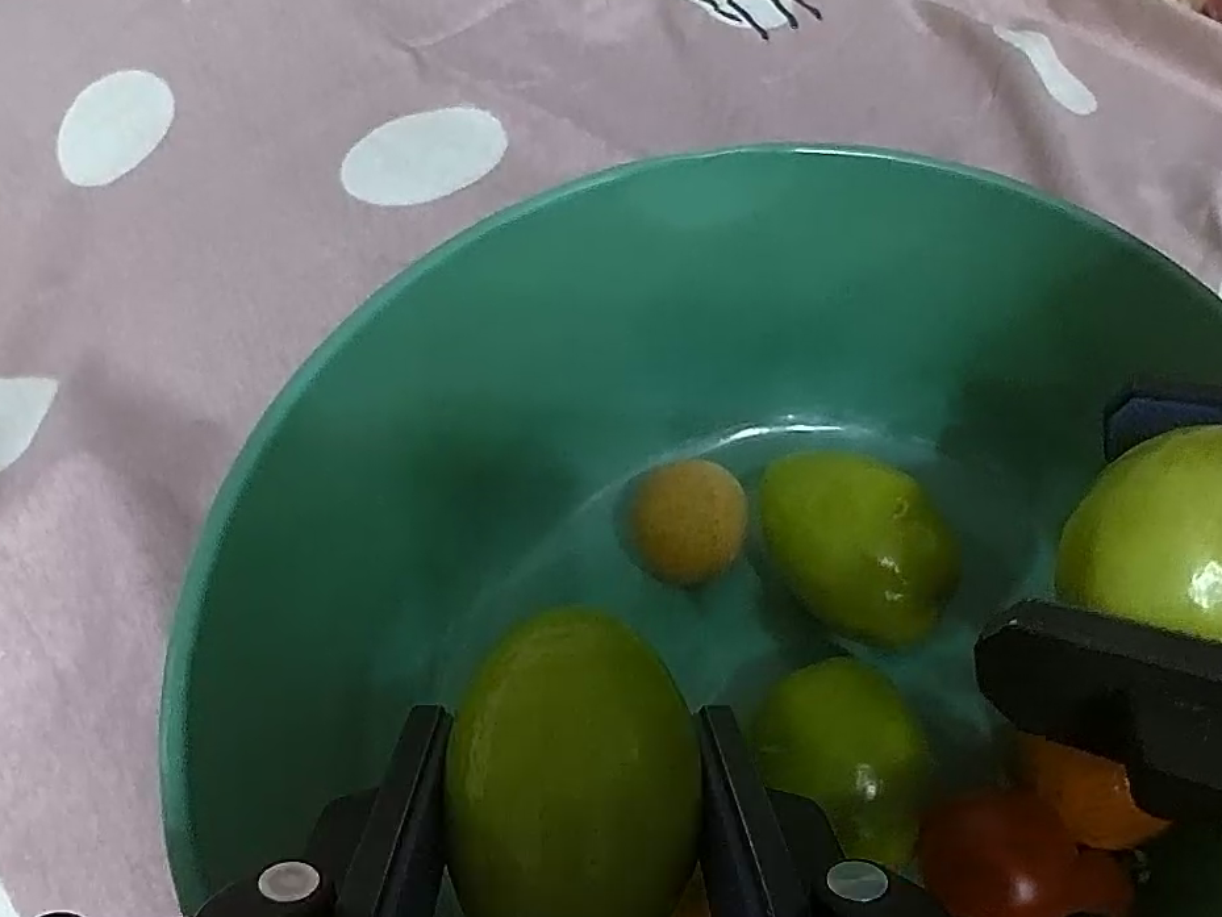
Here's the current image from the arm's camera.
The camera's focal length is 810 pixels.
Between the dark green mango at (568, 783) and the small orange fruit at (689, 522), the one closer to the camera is the dark green mango.
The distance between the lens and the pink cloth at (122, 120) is 33.0 centimeters.
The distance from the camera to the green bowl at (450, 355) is 15.7 centimeters.
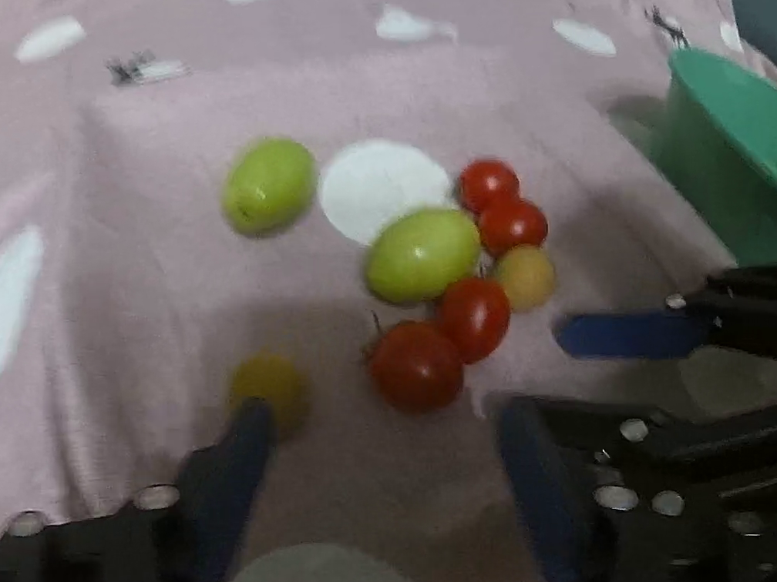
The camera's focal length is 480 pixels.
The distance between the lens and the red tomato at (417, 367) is 14.9 centimeters.
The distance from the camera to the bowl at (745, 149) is 16.1 centimeters.
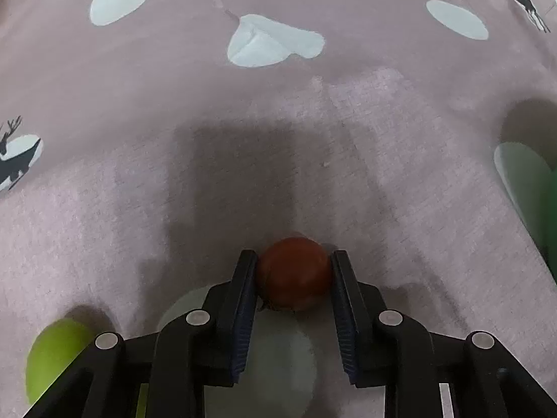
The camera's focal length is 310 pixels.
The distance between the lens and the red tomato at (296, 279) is 10.3 centimeters.
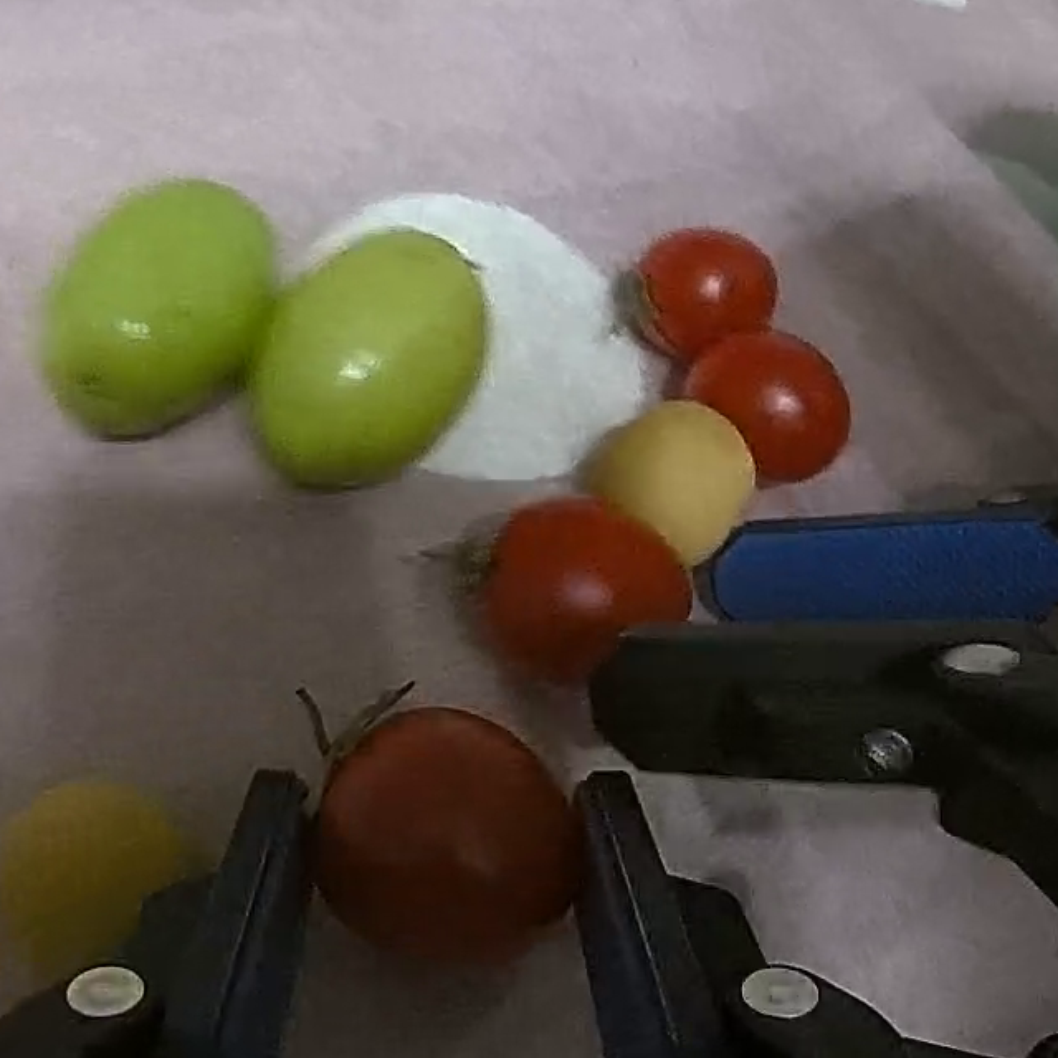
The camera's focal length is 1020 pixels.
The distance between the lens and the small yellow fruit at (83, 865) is 11.6 centimeters.
